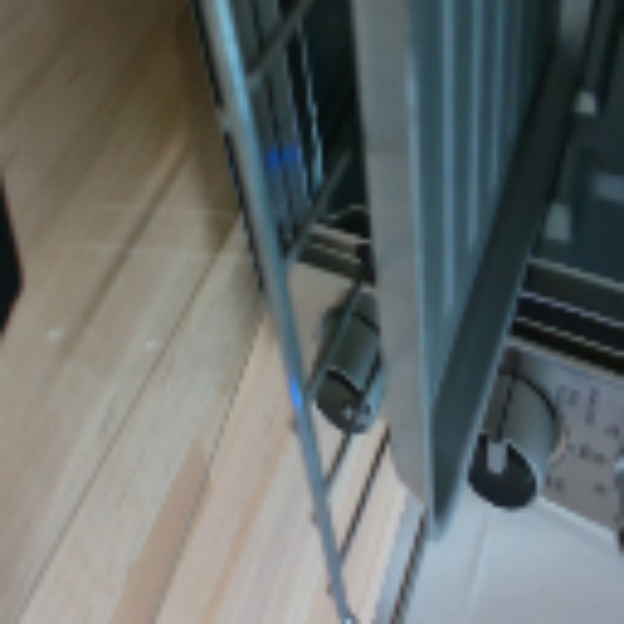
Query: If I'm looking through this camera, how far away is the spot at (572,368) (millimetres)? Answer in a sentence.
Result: The picture puts the spot at (572,368) at a depth of 213mm.
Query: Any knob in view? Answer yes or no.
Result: Yes
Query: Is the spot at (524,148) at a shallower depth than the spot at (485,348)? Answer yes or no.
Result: No
